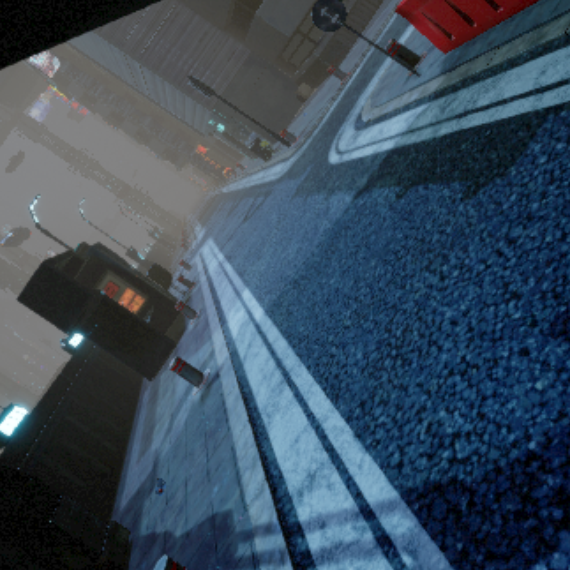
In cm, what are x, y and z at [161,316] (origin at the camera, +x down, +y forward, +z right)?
(93, 1745, -387)

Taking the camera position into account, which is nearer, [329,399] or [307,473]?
[307,473]

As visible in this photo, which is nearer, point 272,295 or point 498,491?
point 498,491

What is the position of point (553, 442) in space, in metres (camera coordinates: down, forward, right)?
(0.62, 2.75, 1.09)

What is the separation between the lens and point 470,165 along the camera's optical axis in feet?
16.7

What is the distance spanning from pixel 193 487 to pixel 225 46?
20.1 m

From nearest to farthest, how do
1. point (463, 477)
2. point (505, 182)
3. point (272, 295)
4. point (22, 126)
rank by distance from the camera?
point (463, 477) → point (505, 182) → point (272, 295) → point (22, 126)

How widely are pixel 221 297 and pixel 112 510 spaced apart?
4858 mm

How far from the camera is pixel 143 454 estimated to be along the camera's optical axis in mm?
9961

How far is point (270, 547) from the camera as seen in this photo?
428cm

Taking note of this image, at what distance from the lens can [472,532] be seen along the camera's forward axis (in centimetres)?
286

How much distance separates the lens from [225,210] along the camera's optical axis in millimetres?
27013

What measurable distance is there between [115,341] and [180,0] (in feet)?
51.1

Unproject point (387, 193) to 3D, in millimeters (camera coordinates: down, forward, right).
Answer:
(-1080, 6640, 1126)

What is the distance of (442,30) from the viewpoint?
24.0ft

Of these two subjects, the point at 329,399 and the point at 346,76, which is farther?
the point at 346,76

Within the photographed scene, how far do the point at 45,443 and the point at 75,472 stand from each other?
0.71 meters

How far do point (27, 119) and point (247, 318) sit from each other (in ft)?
241

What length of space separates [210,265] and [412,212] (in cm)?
1315

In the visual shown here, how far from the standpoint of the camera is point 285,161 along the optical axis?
1757cm

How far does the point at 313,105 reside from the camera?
19452 millimetres

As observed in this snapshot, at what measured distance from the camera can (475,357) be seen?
3.53m

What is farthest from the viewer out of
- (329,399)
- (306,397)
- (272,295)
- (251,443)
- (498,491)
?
(272,295)
